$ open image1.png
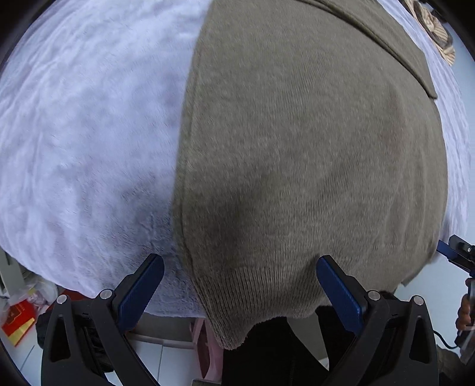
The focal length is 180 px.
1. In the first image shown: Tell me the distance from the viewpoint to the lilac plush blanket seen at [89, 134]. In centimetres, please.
9.5 cm.
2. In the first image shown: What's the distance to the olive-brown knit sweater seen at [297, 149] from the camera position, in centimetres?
12.0 cm.
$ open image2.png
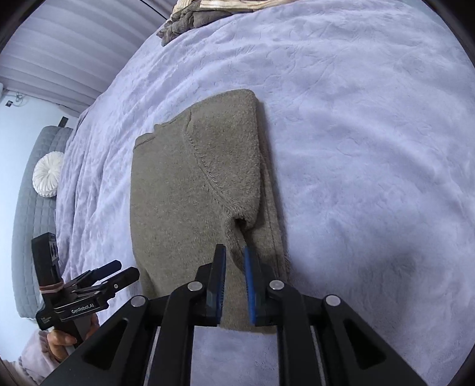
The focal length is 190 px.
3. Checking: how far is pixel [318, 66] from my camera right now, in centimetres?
16.9 cm.
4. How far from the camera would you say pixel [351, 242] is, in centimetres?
12.2 cm.
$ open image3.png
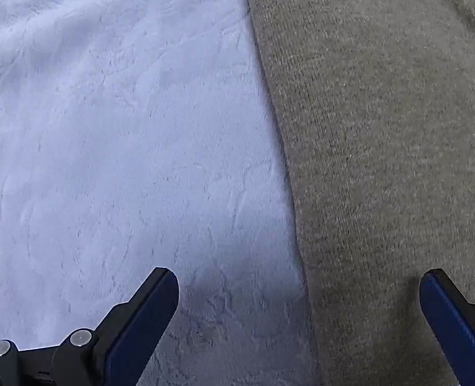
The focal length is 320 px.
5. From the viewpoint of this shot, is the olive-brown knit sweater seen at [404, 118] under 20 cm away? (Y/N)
Y.
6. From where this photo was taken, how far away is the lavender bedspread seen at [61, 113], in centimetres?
18.6 cm.
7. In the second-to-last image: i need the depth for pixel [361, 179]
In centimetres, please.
12.9 cm.
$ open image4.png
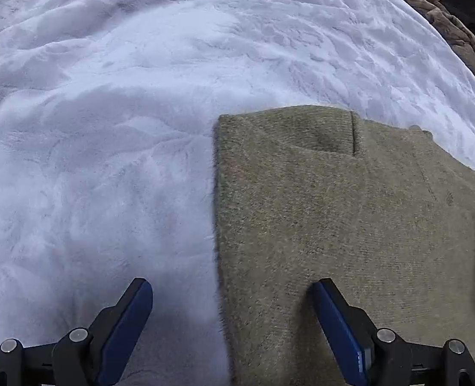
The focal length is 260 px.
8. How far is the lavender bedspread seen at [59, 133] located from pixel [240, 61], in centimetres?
12.6 cm.
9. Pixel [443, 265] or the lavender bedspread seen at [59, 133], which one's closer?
The lavender bedspread seen at [59, 133].
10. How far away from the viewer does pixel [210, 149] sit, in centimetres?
13.6 cm.
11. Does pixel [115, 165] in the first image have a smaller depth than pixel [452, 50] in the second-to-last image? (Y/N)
Y.
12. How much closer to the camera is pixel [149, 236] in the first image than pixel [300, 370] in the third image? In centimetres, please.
3.0 cm.
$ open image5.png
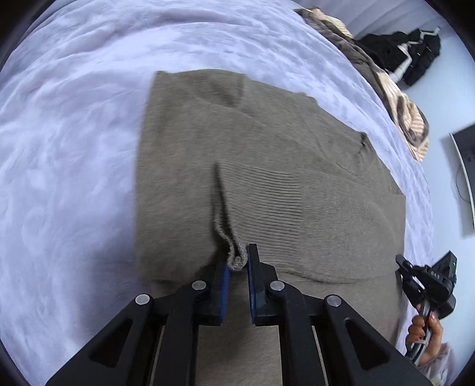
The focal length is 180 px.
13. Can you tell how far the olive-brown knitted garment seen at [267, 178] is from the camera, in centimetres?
15.1 cm.
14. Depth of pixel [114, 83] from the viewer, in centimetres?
11.1 cm.
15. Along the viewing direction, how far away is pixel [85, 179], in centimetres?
9.3 cm.
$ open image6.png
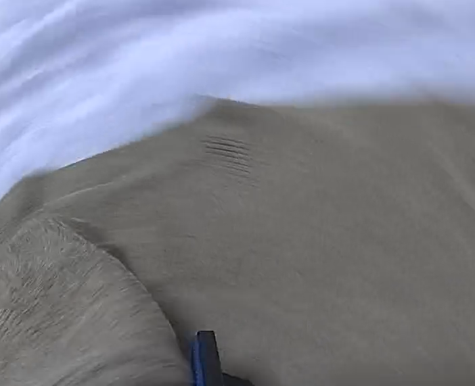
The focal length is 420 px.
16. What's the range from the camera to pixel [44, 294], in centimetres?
14.9 cm.
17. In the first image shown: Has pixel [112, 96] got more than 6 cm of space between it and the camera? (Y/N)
Y.
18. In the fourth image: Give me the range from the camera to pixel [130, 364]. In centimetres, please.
8.9 cm.
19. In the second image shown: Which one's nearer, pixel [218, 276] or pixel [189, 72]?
Pixel [218, 276].
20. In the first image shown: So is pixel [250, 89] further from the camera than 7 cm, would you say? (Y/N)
Y.
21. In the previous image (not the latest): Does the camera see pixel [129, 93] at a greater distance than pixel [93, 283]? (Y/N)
Y.
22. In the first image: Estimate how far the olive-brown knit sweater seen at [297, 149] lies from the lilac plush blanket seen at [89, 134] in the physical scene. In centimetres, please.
15.4 cm.
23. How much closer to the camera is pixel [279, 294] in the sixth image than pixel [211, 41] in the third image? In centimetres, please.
3.7 cm.
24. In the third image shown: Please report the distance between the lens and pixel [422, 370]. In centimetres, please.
12.8 cm.
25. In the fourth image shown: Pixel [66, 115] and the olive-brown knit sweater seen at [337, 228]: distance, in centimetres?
16.5 cm.
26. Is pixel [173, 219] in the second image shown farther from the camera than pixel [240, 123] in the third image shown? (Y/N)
Y.
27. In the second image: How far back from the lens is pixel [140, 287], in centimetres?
22.9 cm.
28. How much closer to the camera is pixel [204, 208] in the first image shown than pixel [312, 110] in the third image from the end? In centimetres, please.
3.9 cm.
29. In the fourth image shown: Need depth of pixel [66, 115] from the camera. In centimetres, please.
12.0 cm.
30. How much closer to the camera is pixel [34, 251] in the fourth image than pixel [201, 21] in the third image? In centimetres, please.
9.6 cm.
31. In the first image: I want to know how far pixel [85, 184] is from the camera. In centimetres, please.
10.0 cm.
